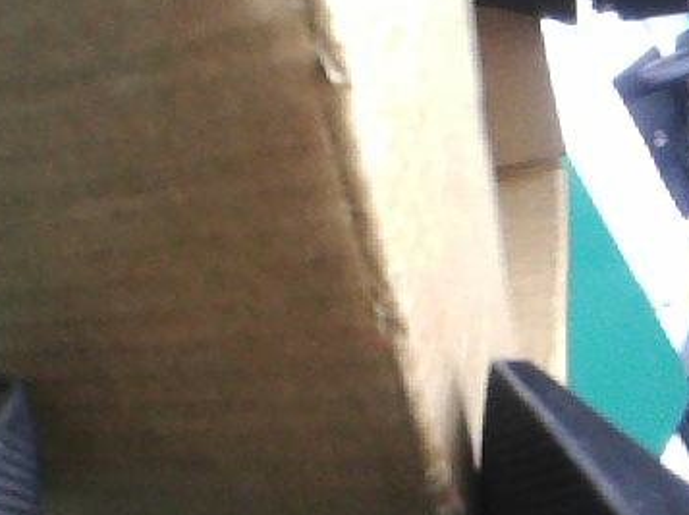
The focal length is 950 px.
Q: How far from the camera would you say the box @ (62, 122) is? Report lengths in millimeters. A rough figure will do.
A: 96
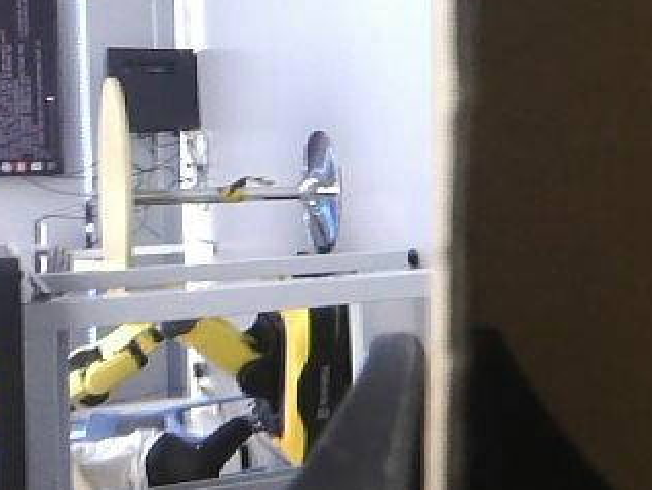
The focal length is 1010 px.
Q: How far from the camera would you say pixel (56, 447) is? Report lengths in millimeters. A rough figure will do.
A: 1645
